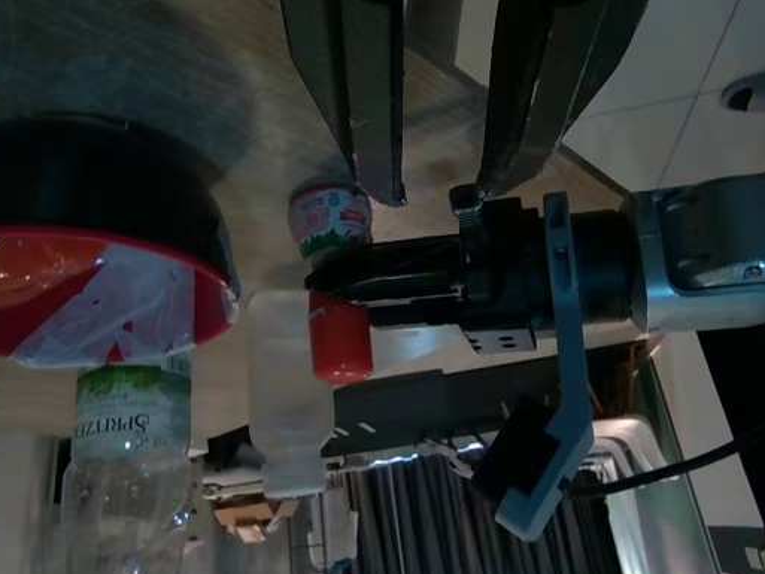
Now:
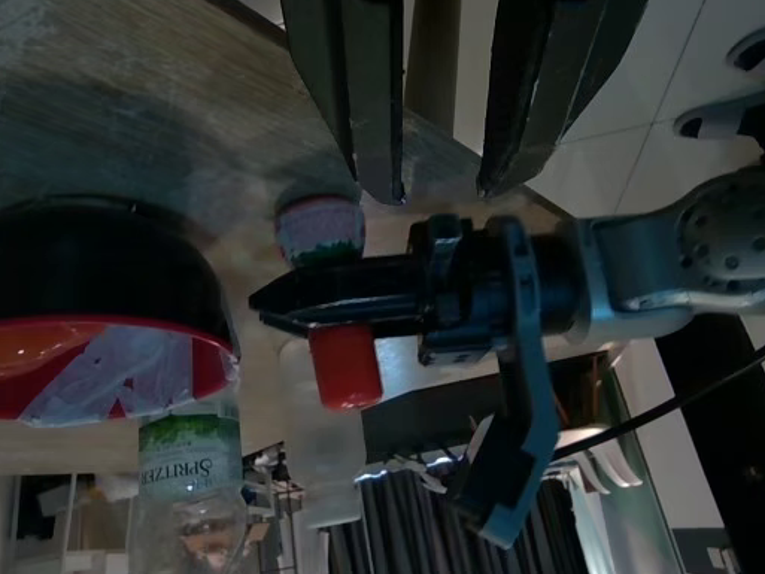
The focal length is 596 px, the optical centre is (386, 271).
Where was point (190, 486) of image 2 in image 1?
[125, 443]
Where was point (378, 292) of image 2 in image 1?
moved
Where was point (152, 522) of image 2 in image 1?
[82, 480]
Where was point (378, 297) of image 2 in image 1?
moved
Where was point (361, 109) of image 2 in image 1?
on the gripper
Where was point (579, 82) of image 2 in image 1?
on the gripper
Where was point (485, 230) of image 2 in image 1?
moved
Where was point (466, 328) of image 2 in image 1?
moved
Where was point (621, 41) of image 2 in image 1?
on the gripper
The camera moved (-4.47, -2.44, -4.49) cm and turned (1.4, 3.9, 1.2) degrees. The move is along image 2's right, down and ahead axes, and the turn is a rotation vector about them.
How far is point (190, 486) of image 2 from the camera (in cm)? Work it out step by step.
Same point in image 1: (125, 443)
Lens distortion: small
Without the rotation = (125, 443) rotated by (-1.4, -3.9, -1.2) degrees = (77, 471)
Parallax in x = 77 − 190 = -113 px
Pixels from centre = 77 − 386 = -309 px
Depth = (focal length × move right − pixels from centre × move ahead) / parallax = (596 × (-4.47) − (-309) × (-4.49)) / (-113) = (-2664.12 − 1387.41) / (-113) = -4051.53 / (-113) = 35.9 cm
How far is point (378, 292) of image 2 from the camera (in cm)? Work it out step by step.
Same point in image 1: it moved, so can't triangulate
Depth by eye ≈ 24.8 cm
